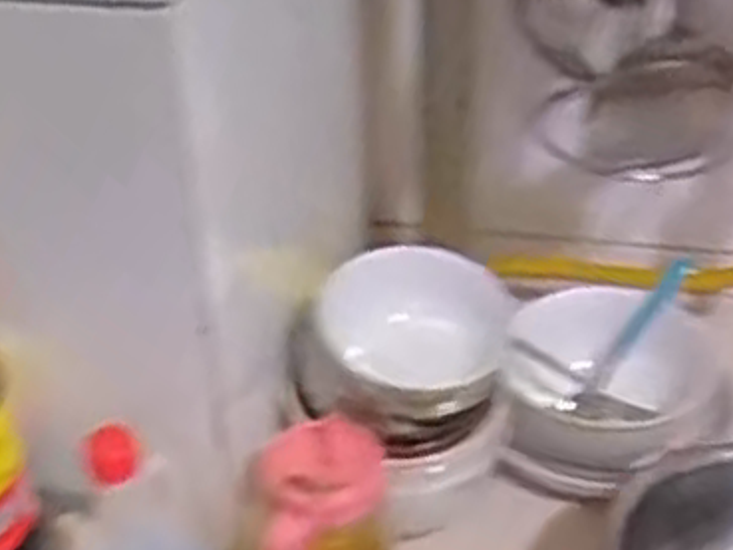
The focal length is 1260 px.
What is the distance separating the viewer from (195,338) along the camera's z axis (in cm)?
69.2

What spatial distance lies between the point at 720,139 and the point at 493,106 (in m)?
0.187

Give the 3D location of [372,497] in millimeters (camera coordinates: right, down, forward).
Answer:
(3, 132, 749)

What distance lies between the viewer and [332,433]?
750 mm

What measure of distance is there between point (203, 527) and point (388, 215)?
17.01 inches

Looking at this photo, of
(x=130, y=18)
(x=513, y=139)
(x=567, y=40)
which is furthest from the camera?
(x=513, y=139)

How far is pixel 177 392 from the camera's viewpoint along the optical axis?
709 mm

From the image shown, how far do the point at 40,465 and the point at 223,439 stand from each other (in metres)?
0.117

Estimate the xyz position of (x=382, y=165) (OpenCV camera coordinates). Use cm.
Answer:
(1.3, -9.2, 106.8)

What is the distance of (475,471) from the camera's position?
0.840 meters

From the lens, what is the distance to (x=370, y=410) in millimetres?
781

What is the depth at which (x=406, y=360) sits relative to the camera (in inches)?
34.11

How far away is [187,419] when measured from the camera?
28.36 inches

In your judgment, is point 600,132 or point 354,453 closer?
point 354,453

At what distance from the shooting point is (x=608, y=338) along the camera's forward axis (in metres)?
0.917

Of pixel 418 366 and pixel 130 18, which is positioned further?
pixel 418 366

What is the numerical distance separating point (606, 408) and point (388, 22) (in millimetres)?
329

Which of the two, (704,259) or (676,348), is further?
(704,259)

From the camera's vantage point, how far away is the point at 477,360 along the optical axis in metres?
0.882

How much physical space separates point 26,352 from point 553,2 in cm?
40.4

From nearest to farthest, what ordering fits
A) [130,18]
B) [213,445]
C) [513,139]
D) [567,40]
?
[130,18]
[213,445]
[567,40]
[513,139]

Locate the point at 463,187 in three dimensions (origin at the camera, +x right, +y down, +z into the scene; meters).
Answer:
(0.079, -0.071, 1.043)

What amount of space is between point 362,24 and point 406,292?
24.5cm
